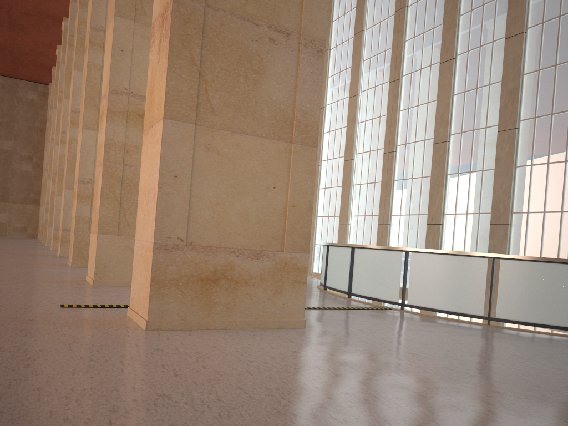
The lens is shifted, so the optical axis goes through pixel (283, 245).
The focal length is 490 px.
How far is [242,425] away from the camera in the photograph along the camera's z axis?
429 cm

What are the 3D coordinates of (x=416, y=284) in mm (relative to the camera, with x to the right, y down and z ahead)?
(3618, 1065, 13369)

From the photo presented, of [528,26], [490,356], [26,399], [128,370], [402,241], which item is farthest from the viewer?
[402,241]

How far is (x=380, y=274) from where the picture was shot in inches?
569

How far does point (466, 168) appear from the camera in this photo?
65.1 ft

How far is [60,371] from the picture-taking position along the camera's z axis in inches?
215

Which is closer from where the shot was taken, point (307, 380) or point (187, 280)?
point (307, 380)

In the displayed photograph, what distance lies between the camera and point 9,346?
6.37 metres

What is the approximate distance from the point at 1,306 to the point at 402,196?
58.7 feet

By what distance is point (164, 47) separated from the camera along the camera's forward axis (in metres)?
8.36

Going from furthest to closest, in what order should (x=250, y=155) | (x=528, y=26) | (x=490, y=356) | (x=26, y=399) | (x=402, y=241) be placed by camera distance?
(x=402, y=241), (x=528, y=26), (x=250, y=155), (x=490, y=356), (x=26, y=399)

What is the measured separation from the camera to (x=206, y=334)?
8.20 metres

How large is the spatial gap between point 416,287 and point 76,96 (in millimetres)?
20877

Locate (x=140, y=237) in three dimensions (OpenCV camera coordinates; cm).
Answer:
(-265, -14, 902)

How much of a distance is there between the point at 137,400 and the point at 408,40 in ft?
75.6

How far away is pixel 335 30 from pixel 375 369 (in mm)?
26848

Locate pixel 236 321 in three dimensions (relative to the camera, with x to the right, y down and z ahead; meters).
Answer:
(-0.86, 1.37, 8.84)

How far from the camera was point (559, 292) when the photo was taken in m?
11.4

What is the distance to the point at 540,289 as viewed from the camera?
37.7ft

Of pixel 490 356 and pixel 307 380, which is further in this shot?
pixel 490 356

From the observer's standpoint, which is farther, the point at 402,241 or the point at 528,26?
the point at 402,241

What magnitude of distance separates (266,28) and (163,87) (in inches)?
89.9

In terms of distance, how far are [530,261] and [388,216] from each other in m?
12.2
